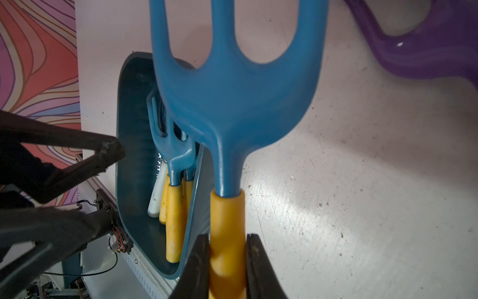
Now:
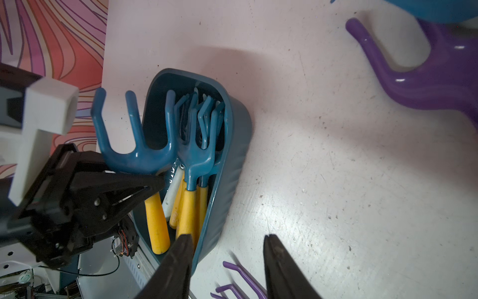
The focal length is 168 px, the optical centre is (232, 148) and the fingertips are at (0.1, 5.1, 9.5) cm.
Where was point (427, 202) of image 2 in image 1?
[423, 183]
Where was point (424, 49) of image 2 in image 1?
[423, 6]
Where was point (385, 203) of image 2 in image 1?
[378, 187]
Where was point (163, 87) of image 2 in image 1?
[136, 74]
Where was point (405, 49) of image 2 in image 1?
[400, 8]
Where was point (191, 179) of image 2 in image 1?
[173, 174]
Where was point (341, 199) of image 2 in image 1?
[332, 185]
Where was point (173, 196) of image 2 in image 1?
[160, 191]
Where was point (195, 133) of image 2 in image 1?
[172, 124]
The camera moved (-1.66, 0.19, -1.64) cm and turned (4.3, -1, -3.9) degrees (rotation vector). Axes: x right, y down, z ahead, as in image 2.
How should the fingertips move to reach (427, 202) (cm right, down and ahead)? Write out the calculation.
Same point in image 1: (423, 183)
Lens distortion: small
With the camera's turn undone = (423, 183) rotated by (-4.3, 1, 3.9) degrees = (431, 211)
Shift in y = 211 − 202 = 9 px, too small to triangulate
Depth ≈ 13.1 cm
Right of the camera ≈ 15.3 cm
Down from the camera ≈ 3.9 cm
Offset = (right, down, depth) − fingertips = (15.3, 3.9, 13.1) − (0.1, 5.1, 9.5) = (15.2, -1.2, 3.6) cm
If I closed now, would that point be between the fingertips? no
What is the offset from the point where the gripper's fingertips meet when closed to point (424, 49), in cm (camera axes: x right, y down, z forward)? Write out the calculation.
Same point in image 1: (423, 6)
Lens distortion: small, but non-square pixels can throw off triangulation
Depth ≈ 13.0 cm
Right of the camera ≈ 15.0 cm
Down from the camera ≈ -7.2 cm
Offset = (right, down, depth) − fingertips = (15.0, -7.2, 13.0) − (0.1, 5.1, 9.5) = (14.9, -12.3, 3.5) cm
If I closed now, would that point be between the fingertips? no
